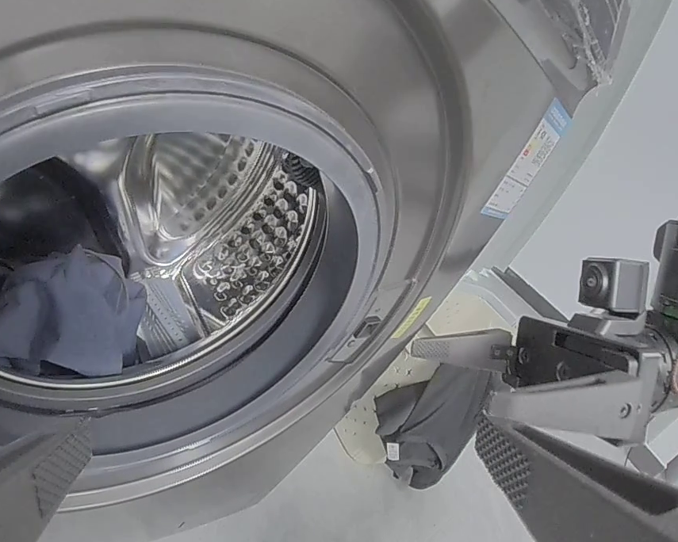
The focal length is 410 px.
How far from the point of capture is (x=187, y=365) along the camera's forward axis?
387mm

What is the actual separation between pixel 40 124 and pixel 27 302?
295 millimetres

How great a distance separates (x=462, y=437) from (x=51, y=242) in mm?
732

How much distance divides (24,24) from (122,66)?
37 millimetres

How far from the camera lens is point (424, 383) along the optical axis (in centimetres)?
71.9

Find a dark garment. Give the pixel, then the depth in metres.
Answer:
[427, 426], 0.702 metres

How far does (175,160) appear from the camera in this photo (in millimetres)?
473

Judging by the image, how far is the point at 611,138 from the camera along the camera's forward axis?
2.048 metres

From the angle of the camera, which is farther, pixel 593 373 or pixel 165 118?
pixel 593 373

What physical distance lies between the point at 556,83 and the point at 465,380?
52.4cm

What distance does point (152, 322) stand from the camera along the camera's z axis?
1.601 feet

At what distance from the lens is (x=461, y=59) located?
204mm

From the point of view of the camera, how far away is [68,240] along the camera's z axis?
465mm

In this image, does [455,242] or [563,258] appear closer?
[455,242]

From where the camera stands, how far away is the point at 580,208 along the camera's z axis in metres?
2.200

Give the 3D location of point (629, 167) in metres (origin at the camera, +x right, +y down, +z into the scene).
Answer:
(1.618, -0.516, 2.005)

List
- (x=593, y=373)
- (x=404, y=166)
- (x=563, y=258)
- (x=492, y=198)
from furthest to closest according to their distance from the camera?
1. (x=563, y=258)
2. (x=492, y=198)
3. (x=404, y=166)
4. (x=593, y=373)

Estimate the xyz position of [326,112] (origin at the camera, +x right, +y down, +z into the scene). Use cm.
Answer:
(-0.5, -7.5, 18.7)
